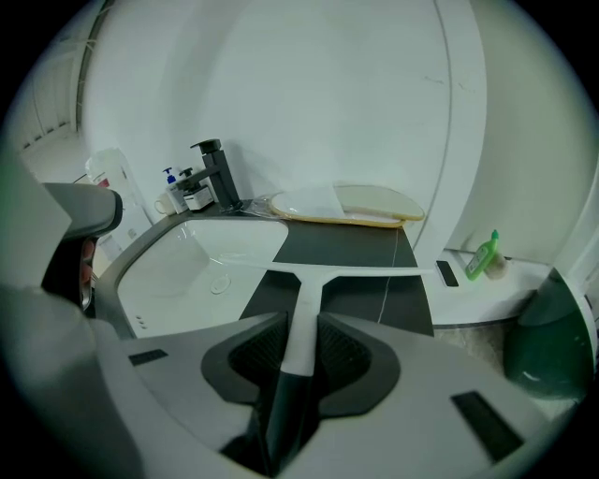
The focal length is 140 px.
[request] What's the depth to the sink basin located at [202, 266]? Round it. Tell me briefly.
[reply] 40 cm, roughly.
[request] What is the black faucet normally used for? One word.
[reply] Washing
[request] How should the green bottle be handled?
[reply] Grip it gently around its body and keep it upright so nothing leaks.
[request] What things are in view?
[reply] A white sink with a black tap, pump bottles, an oval item with a tan rim, a white T-shaped tool in a gripper, a green bottle and a dark green bin-like container.
